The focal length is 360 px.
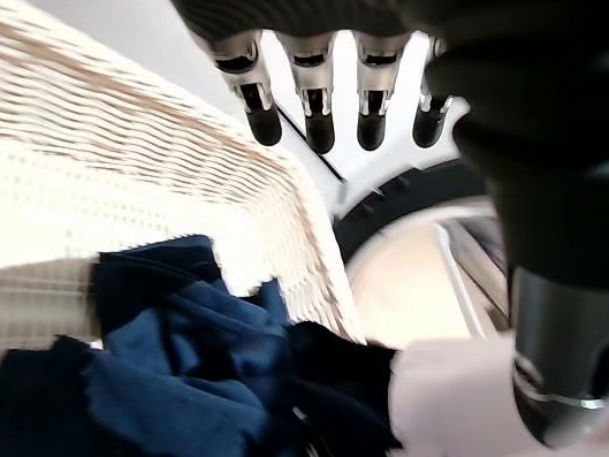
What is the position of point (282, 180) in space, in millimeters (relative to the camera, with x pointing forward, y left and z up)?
(332, 20, 44)

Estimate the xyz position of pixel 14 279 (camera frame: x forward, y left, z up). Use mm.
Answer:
(197, 151, -27)

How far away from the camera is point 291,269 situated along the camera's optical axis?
0.336 metres

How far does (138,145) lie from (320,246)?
0.535 ft

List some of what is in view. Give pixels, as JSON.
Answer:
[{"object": "blue cloth", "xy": [169, 383]}]

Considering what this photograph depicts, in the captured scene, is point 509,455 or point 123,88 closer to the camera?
point 509,455

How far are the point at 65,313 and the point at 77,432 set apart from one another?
70 mm

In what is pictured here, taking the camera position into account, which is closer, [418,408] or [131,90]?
[418,408]

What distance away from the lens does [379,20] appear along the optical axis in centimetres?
8.0

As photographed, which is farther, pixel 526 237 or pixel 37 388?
pixel 37 388

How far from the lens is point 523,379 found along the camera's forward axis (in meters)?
0.080

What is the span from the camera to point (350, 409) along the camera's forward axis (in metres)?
0.159

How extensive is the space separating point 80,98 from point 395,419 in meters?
0.238

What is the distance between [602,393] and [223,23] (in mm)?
115

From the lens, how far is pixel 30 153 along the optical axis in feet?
0.756

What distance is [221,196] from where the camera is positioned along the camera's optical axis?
325 mm

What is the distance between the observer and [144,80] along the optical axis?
22.4 centimetres

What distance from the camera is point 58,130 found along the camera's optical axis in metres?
0.229
